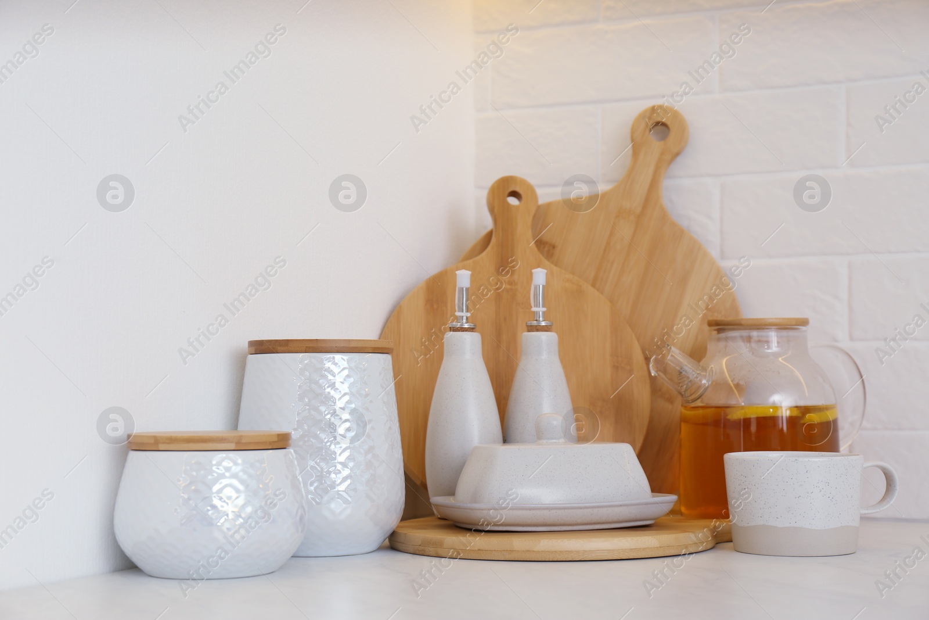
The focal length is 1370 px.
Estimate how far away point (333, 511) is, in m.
1.07
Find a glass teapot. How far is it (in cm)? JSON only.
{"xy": [758, 400], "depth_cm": 123.2}
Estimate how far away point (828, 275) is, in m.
1.34
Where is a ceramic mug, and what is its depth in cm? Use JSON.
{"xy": [799, 500], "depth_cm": 105.7}
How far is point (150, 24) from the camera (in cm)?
102.2
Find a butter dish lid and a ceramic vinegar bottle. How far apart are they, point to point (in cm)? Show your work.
Butter dish lid: at (553, 471), depth: about 109.9 cm
Ceramic vinegar bottle: at (459, 401), depth: about 122.6 cm
Gap across the image: about 8.9 cm
Depth gap = 122.6 - 109.9 = 12.7 cm
Distance = sqrt(gap across the image^2 + depth gap^2) = sqrt(8.9^2 + 12.7^2) = 15.5 cm
